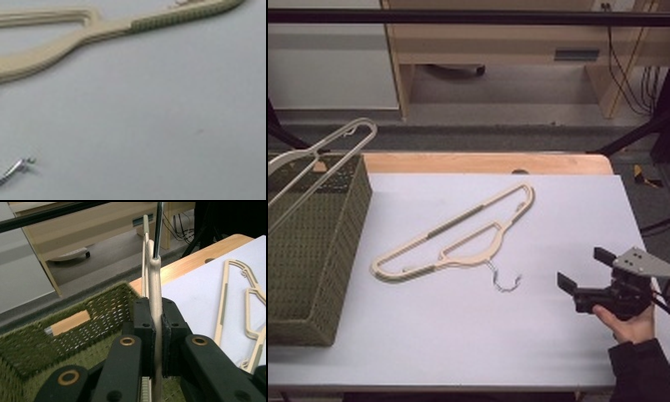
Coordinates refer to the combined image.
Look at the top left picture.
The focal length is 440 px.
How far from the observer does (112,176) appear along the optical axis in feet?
0.789

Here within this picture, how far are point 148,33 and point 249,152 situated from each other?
11.7 centimetres

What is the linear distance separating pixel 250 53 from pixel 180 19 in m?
0.056

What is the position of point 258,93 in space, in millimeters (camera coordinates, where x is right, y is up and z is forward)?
(74, 5, 285)

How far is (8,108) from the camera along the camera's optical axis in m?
0.273

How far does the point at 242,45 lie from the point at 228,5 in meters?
0.042

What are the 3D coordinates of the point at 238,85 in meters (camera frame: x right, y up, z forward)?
(0.064, 0.010, 0.290)

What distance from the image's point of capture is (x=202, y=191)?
23.7 centimetres

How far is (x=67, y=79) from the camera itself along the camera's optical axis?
0.292 metres

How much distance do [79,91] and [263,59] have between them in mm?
123

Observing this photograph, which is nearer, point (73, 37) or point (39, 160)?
point (39, 160)

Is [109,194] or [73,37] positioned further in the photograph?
[73,37]

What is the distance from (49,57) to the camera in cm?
29.9

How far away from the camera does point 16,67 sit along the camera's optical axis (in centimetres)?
29.0

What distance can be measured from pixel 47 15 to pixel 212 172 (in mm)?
174

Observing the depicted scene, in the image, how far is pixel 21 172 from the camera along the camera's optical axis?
24.0 cm

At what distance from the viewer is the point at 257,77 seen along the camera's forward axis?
0.296m

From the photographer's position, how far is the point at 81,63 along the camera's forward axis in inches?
11.95

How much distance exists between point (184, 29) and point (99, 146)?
123mm

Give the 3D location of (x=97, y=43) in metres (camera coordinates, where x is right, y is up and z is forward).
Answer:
(-0.026, 0.041, 0.319)
